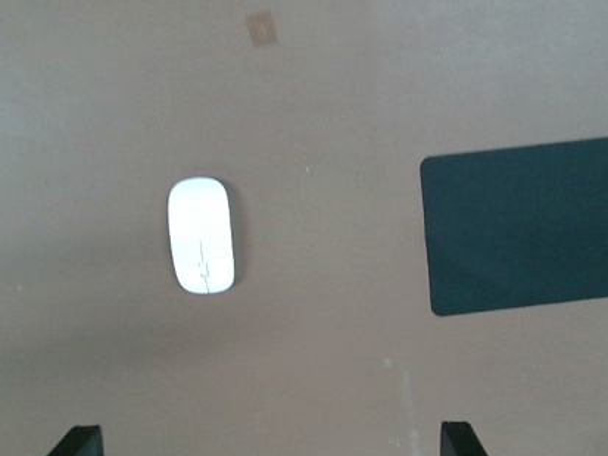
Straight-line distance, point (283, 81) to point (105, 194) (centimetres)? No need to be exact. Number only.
20
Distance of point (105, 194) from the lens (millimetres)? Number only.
550
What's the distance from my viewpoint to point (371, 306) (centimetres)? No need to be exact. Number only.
57
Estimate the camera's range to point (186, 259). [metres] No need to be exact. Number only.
0.56
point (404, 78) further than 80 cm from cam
no
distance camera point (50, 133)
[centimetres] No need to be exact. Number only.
54
